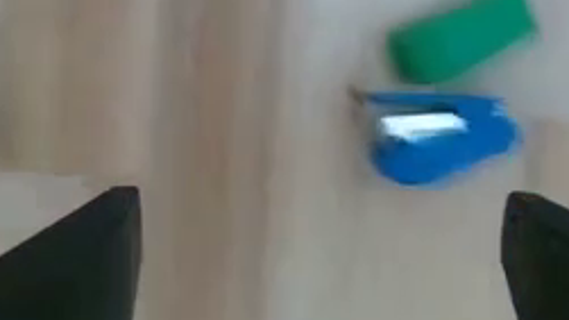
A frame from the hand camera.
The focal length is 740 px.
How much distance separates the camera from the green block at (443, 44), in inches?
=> 8 in from the camera.
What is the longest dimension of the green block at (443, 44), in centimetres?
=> It comes to about 4 cm.
